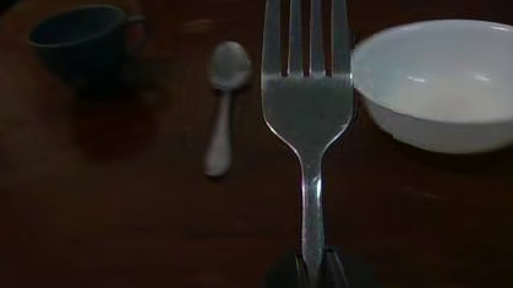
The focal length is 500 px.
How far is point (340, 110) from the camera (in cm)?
12.9
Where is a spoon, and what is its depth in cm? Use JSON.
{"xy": [229, 64], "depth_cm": 45.7}
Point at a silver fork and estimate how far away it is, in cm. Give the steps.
Pixel: (309, 108)
Endpoints: (263, 116), (353, 116)
Span in the image = 353 − 263 = 90 px
Real span ≈ 2.3 cm
Distance = focal length × real span / span in the image = 500 × 2.3 / 90 = 12.8 cm
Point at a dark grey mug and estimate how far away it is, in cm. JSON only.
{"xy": [80, 43], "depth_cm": 43.1}
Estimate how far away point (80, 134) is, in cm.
42.5
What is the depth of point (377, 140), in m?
0.358
